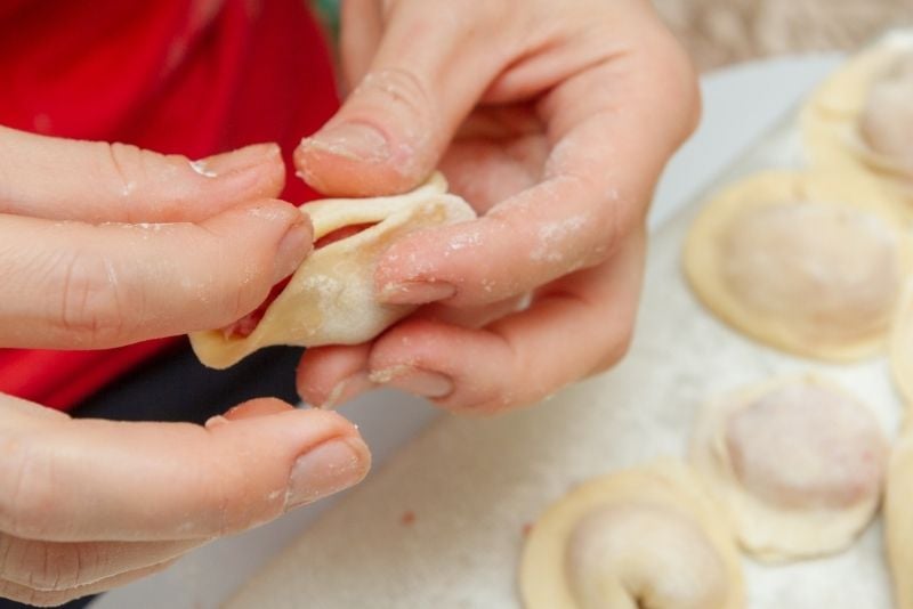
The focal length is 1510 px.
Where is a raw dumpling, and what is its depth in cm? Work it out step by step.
Position in the image: (337, 276)
Edge pixels: (213, 367), (446, 187)
Size in pixels = √((446 − 213)² + (367 − 187)²) = 294 px
True size ≈ 4.9 cm
Depth = focal length × true size / size in pixels = 1510 × 4.9 / 294 = 25.2 cm
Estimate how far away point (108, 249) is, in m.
0.21
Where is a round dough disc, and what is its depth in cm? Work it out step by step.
Position in the image: (800, 262)
Edge pixels: (688, 235), (901, 287)
Size in pixels = √((901 − 688)² + (287 − 235)²) = 219 px
True size ≈ 5.3 cm
Depth = focal length × true size / size in pixels = 1510 × 5.3 / 219 = 36.5 cm
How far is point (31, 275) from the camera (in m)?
0.21
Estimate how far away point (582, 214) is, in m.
0.26
